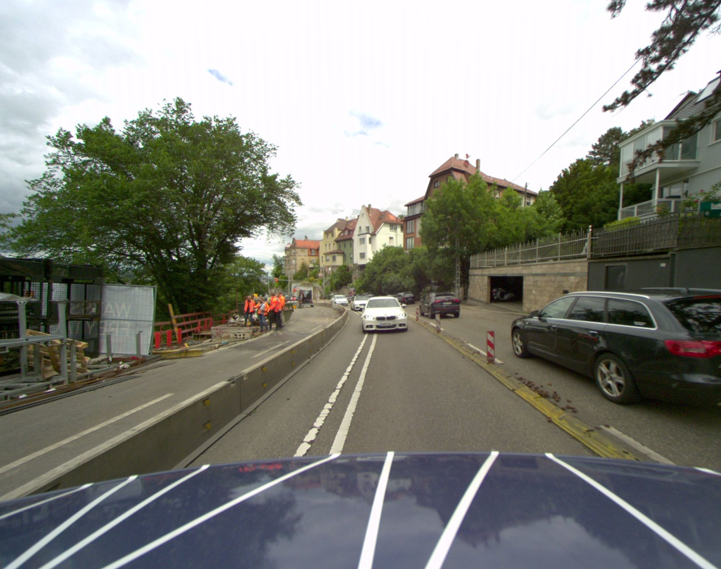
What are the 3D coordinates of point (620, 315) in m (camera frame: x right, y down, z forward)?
(3.69, 0.44, 3.96)

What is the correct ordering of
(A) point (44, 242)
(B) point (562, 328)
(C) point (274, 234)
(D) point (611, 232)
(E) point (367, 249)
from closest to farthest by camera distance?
(B) point (562, 328), (D) point (611, 232), (A) point (44, 242), (C) point (274, 234), (E) point (367, 249)

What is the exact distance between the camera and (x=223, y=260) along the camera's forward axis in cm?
2224

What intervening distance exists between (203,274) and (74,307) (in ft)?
38.8

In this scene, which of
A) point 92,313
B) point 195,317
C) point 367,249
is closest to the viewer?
point 92,313

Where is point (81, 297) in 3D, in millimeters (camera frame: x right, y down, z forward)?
(-7048, 353, 8689)

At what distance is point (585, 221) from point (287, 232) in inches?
1083

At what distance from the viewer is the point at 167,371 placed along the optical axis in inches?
310

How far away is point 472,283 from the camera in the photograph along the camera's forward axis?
2756 centimetres

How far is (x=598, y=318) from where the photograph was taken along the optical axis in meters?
4.11

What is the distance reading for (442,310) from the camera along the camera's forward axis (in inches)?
621

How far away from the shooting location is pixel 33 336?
7148 millimetres

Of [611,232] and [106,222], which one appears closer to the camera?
[611,232]

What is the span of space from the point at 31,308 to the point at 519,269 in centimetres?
1951

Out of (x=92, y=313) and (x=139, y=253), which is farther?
(x=139, y=253)

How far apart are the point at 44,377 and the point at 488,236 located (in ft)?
95.7

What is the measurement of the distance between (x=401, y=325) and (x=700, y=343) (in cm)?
1035

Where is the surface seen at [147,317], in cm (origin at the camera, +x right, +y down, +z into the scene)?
(-537, 86, 849)

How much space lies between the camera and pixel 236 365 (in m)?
8.14

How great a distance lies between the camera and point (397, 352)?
8602 millimetres

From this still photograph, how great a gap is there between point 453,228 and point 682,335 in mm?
27370

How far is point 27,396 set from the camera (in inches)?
230

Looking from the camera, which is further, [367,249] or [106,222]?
[367,249]
